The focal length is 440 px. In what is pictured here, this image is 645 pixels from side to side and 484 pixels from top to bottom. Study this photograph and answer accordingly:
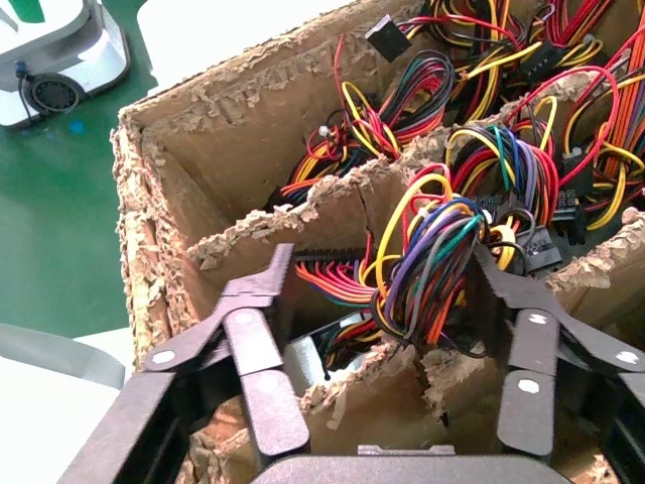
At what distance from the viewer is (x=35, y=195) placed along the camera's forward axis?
166.3 cm

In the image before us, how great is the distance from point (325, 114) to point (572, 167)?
0.472ft

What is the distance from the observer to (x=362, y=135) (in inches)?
9.57

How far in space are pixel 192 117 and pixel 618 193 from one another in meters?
0.227

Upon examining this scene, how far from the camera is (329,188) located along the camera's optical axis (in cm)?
21.2

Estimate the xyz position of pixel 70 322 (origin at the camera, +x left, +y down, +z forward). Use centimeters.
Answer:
(75.2, 24.0, 135.8)

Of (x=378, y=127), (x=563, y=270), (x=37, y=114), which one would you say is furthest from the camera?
(x=37, y=114)

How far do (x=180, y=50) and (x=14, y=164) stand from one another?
4.737ft

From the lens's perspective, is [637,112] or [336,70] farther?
[336,70]

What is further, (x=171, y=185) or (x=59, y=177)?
(x=59, y=177)

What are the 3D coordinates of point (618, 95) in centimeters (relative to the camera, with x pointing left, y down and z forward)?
(-13.9, -6.9, 19.7)

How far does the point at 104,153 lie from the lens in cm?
165.4

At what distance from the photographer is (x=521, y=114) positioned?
0.666 ft

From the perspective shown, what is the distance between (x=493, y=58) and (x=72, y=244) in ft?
5.120

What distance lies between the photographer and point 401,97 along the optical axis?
0.240 m

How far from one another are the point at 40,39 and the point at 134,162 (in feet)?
5.635

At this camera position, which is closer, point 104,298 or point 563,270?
point 563,270

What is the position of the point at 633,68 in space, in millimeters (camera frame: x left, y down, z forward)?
(-144, -80, 193)

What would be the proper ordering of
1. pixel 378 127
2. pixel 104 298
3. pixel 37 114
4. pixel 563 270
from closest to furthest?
pixel 563 270
pixel 378 127
pixel 104 298
pixel 37 114

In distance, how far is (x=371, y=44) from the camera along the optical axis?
0.241m

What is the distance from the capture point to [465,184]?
19.5 cm

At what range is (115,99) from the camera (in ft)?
5.854

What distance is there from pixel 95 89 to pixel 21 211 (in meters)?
0.546
